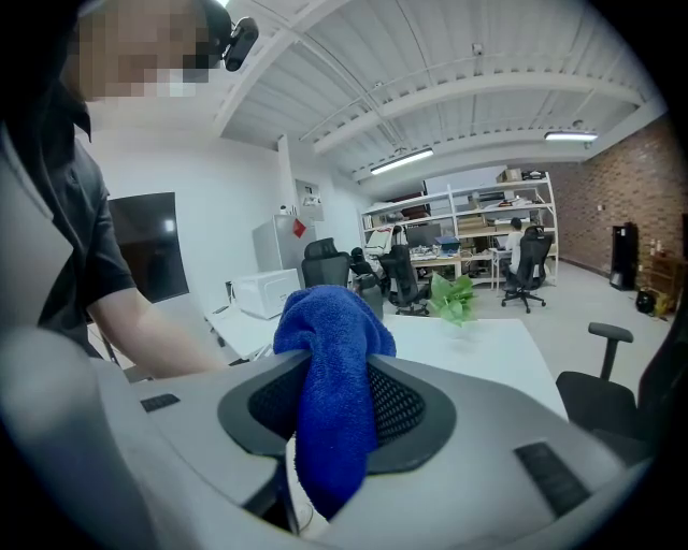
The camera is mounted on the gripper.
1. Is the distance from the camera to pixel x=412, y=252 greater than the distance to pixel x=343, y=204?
no
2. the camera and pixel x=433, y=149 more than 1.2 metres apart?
yes
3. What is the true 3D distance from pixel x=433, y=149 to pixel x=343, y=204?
around 2.15 metres
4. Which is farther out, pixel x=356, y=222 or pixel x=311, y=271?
pixel x=356, y=222
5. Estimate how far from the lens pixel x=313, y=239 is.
around 1.72 metres
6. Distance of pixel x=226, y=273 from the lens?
around 1.49 metres
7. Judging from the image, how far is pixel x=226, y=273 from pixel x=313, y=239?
around 1.00 metres
